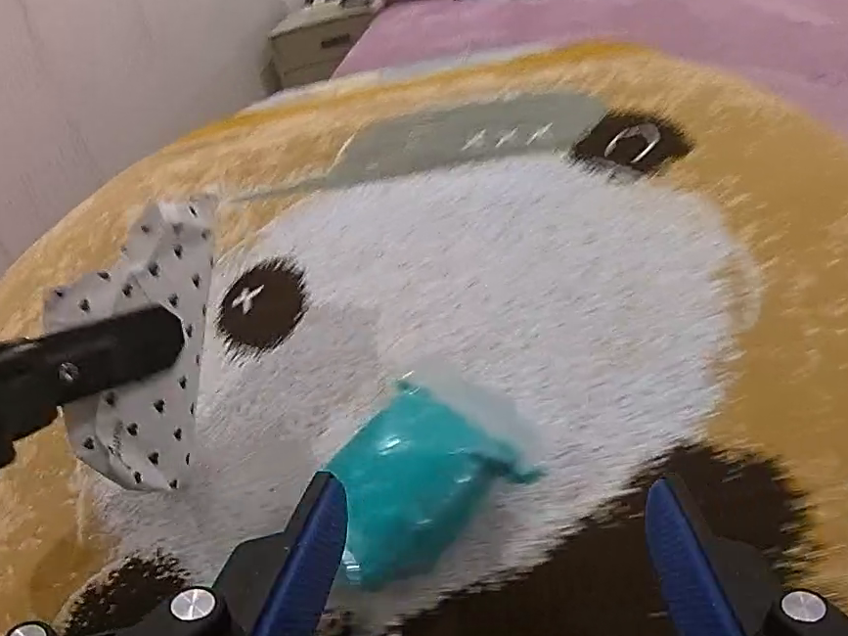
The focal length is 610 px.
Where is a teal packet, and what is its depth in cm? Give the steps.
Pixel: (418, 472)
Opposite edges: (368, 422), (462, 533)
Size in the image = sqrt((462 - 368)^2 + (533 - 422)^2) = 145 px
Real size: about 3.8 cm
Distance = focal length * real size / size in the image = 610 * 3.8 / 145 = 16.0 cm
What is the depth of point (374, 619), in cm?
14.4
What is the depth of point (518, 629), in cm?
13.6
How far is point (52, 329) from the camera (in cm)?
12.9
